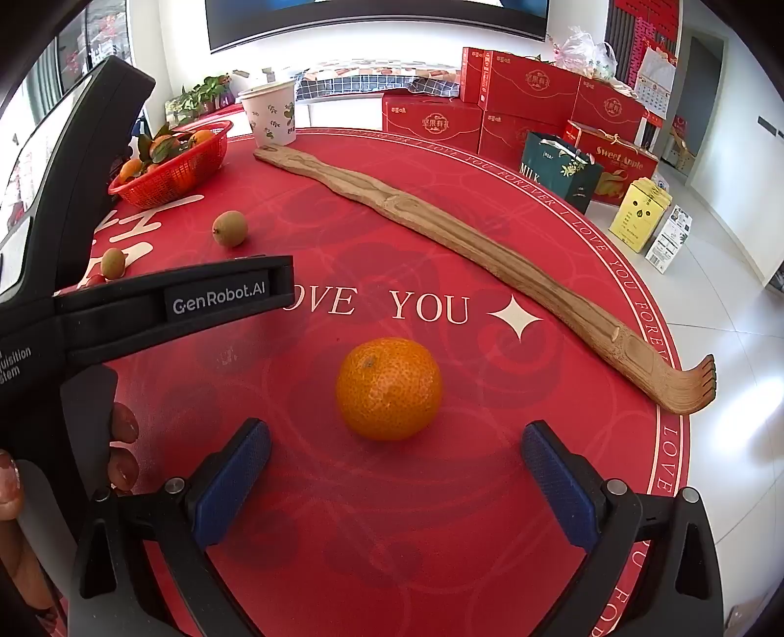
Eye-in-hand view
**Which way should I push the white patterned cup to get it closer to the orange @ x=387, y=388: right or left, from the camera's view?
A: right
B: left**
A: right

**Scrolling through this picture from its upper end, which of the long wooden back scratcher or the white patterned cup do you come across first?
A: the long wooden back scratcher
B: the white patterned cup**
B: the white patterned cup

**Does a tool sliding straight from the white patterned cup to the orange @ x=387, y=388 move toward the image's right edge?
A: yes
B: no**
A: yes

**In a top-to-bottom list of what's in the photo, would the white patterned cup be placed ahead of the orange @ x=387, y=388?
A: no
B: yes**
B: yes

